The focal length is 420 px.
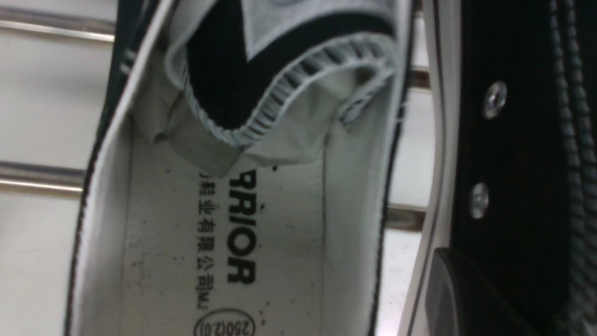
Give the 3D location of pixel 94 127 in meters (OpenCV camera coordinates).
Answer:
(-0.108, -0.024, 0.221)

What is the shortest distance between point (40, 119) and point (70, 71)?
0.099 feet

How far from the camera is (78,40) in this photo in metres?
0.232

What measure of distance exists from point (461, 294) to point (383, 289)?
132 mm

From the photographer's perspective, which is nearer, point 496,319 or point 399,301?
point 496,319

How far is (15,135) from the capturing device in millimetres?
214

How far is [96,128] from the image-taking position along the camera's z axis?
22.0 centimetres

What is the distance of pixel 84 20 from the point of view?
9.19 inches

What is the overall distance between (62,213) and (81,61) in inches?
3.27

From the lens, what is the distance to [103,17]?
0.777 feet

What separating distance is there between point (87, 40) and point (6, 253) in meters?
0.118

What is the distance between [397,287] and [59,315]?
16.5 cm

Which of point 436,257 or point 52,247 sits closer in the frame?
point 436,257

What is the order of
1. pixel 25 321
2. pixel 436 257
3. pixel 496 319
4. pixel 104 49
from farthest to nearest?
pixel 104 49 > pixel 25 321 > pixel 436 257 > pixel 496 319

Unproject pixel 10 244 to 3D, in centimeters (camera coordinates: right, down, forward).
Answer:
(-13.8, 3.4, 20.1)

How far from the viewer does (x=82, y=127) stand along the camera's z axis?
0.220m

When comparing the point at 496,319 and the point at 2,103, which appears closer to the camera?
the point at 496,319

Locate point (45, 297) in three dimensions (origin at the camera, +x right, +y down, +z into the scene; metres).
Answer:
(-0.120, 0.058, 0.197)

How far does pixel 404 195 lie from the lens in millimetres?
235

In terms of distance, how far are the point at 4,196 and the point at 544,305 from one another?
0.750ft

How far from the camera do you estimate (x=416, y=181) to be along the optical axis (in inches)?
9.39

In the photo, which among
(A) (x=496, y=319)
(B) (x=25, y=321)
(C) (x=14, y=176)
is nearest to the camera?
(A) (x=496, y=319)

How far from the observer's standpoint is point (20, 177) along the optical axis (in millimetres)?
139
